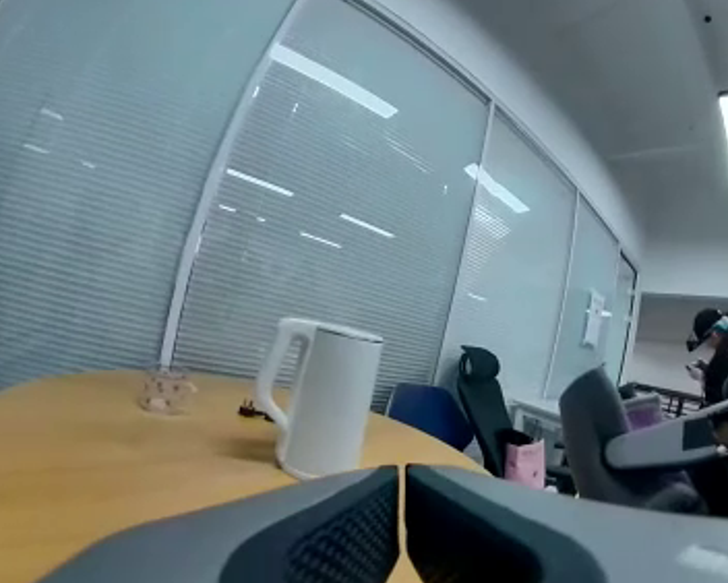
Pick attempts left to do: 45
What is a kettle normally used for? It is normally used for boiling water.
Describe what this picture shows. A white electric kettle and a small clear patterned cup stand on a wooden table beside glass partitions with blinds, with chairs and a person in dark clothing in the background and gripper jaws at the bottom edge.
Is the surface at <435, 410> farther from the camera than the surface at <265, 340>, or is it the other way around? the surface at <435, 410>
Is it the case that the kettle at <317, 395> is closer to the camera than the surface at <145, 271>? yes
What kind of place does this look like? It looks like an office with glass partition walls and office chairs.
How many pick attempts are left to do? There are 45 pick attempts left to do.
